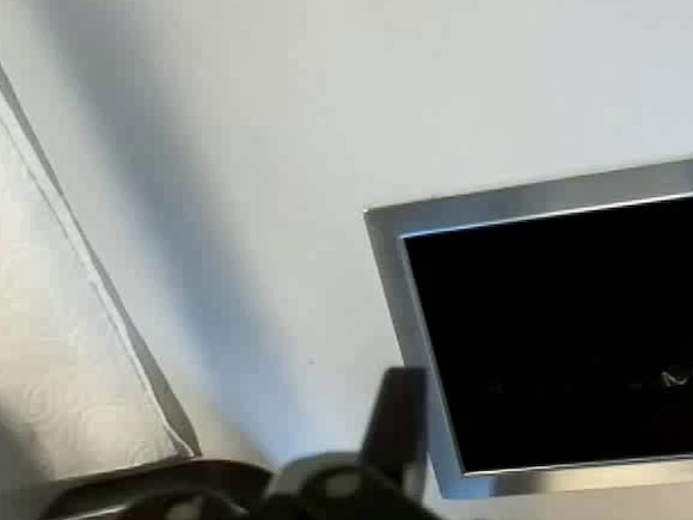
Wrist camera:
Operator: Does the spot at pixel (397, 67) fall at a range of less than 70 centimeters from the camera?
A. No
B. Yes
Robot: B.
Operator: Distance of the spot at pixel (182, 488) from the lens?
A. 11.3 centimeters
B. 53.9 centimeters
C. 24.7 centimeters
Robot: B.
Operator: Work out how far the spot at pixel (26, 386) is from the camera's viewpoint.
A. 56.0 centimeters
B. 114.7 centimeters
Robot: A.
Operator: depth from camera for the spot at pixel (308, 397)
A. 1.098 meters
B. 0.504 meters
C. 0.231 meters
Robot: B.
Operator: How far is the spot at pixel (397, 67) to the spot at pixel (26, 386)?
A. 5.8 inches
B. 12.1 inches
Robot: B.
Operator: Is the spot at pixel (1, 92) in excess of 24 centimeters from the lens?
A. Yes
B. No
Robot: A.
